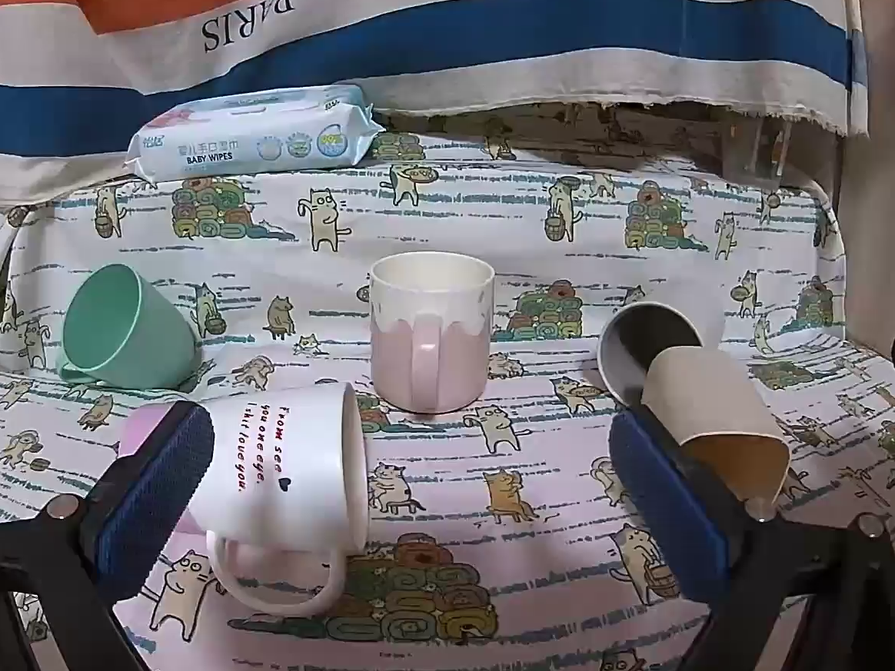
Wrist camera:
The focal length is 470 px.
[request] narrower than 5 centimetres, the pink mug at [430, 301]? (Y/N)
[reply] N
[request] Find which of the white mug at [284, 482] and the pink mug at [430, 301] lies farther from the camera.
[reply] The pink mug
[request] What is the length of the pink mug at [430, 301] at its widest or tallest, whichever is longer? Spell it out.
[reply] Twelve centimetres
[request] Which is farther from the spot the photo was taken from, the green cup at [131, 350] or the beige cup at [703, 395]?
[reply] The green cup
